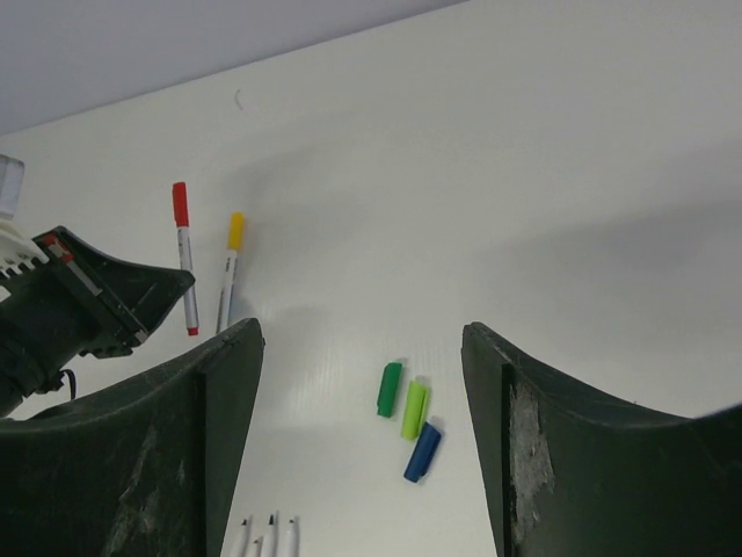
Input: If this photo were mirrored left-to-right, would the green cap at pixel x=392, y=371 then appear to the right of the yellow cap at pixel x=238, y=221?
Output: No.
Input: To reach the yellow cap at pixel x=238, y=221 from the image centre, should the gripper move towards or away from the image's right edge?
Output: Away from.
